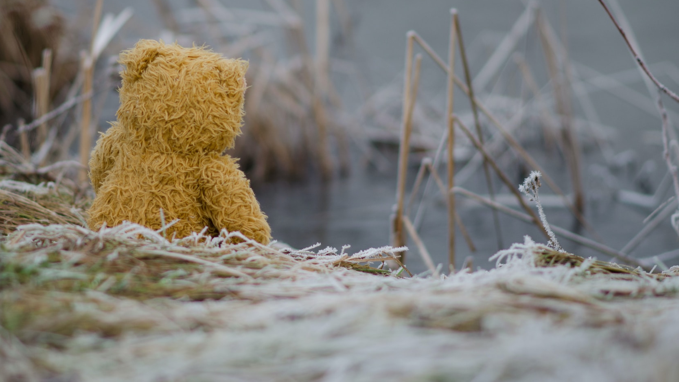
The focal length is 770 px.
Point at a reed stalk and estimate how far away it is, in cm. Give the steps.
Position in the image: (451, 142)
Edge pixels: (451, 10), (451, 271)
Size in pixels = 271 - 10 = 261 px
True size ≈ 36.0 cm
Depth = focal length · true size / size in pixels = 770 · 36.0 / 261 = 106.2 cm
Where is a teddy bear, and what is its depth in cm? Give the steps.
Position in the image: (175, 145)
Edge pixels: (171, 43), (178, 237)
Size in pixels = √((178 - 171)² + (237 - 43)²) = 194 px
True size ≈ 20.4 cm
Depth = focal length · true size / size in pixels = 770 · 20.4 / 194 = 81.0 cm
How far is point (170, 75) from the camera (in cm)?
79.2
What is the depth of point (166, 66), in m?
0.797
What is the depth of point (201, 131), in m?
0.804
